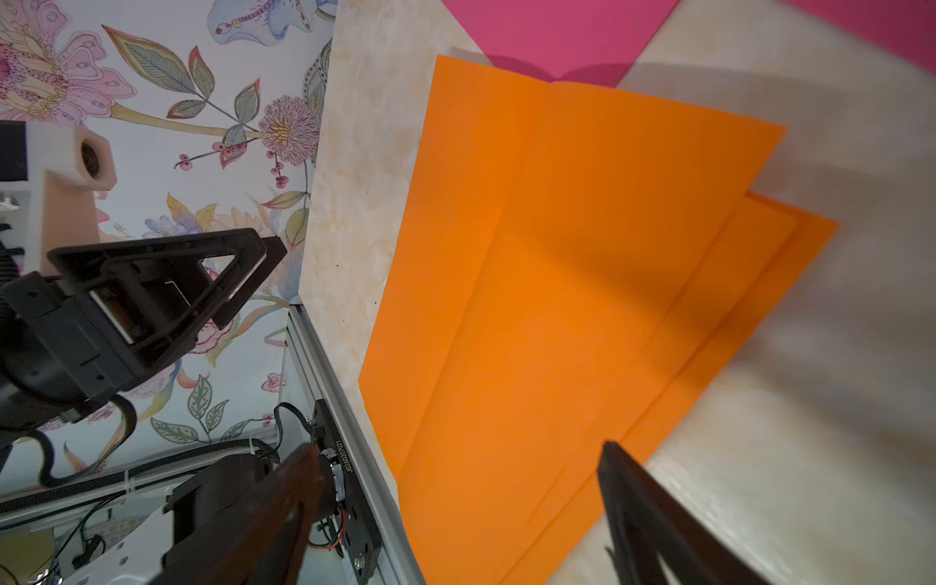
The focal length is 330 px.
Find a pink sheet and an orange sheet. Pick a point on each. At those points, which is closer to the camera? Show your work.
Pink sheet: at (547, 39), depth: about 17.3 cm
Orange sheet: at (619, 210), depth: about 13.7 cm
Compare the depths: 13.7 < 17.3
Closer to the camera: orange sheet
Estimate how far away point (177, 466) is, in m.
0.58
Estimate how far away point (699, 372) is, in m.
0.12
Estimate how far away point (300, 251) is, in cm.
57.6
